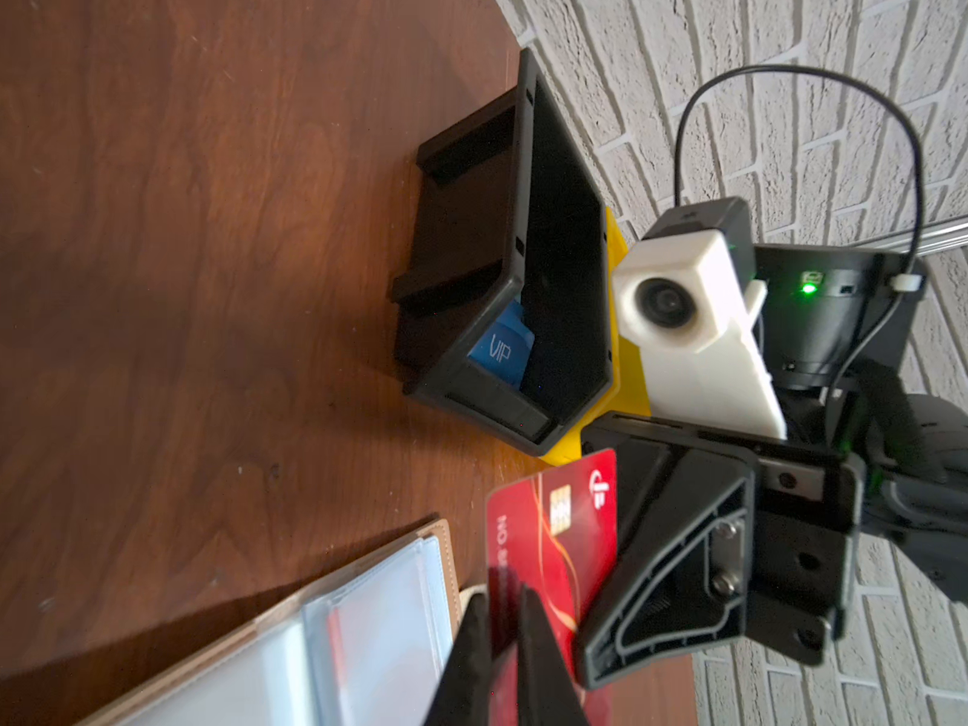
fingertips to the blue card located at [498, 356], forward component along the tool axis only?
roughly 6.8 in

